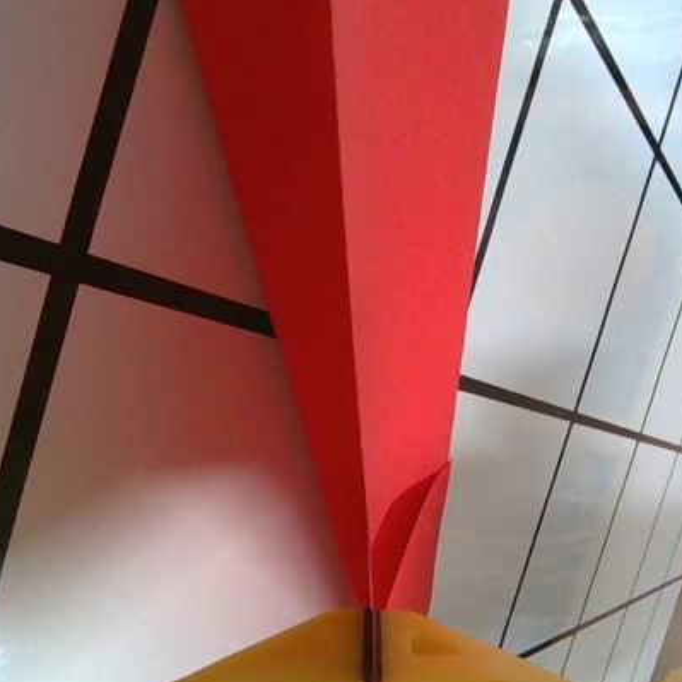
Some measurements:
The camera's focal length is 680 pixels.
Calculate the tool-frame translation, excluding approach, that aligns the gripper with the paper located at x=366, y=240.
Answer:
It's 0.1 cm to the left and 4.6 cm up.
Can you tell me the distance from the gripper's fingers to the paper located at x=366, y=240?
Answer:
Something like 6.3 cm.
